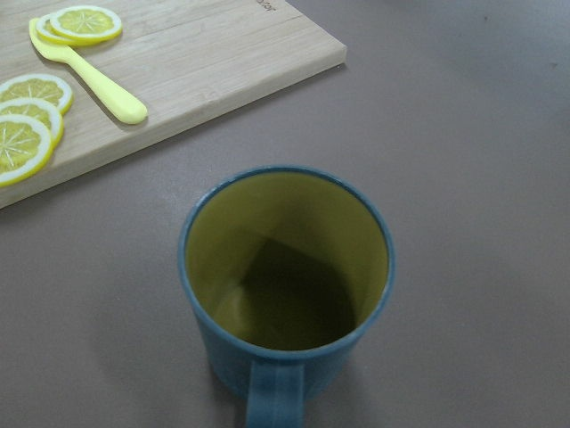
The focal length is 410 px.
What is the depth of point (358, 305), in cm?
19.9
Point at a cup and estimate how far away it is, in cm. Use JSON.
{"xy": [286, 250], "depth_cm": 22.2}
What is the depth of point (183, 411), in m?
0.207
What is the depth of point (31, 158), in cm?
26.4
